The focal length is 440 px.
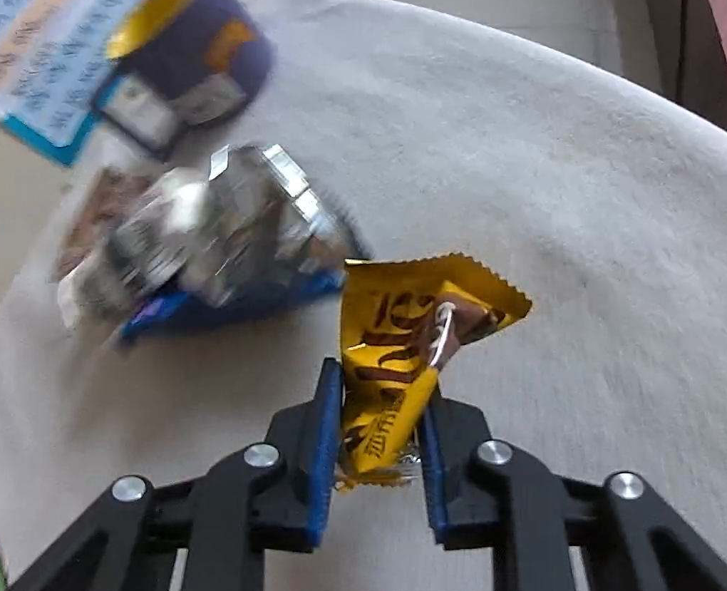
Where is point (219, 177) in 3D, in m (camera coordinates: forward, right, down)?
(0.152, -0.054, -0.043)

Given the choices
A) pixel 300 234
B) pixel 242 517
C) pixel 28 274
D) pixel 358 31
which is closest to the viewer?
pixel 242 517

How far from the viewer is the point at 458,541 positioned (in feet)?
0.226

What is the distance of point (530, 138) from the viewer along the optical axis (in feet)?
0.541

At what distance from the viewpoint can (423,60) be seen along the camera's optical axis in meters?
0.203

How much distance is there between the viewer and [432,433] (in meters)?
0.091

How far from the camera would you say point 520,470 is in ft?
0.242

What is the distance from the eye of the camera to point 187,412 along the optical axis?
19.3 centimetres

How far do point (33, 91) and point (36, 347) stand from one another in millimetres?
353

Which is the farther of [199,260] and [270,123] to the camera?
[270,123]

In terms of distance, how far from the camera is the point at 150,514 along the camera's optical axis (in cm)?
6.7

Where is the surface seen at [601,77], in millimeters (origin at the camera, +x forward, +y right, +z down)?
(159, 107, -97)

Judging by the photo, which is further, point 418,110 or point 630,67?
point 630,67

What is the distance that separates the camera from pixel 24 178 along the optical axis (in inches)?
16.36

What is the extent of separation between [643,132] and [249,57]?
0.215 m

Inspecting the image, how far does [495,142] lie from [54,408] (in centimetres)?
31.5

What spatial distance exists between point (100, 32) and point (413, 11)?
0.493m

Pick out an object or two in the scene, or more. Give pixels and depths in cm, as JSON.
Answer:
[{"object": "white-covered table", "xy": [631, 242], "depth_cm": 13.6}, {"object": "yellow snack wrapper", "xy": [417, 334], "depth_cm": 11.1}]
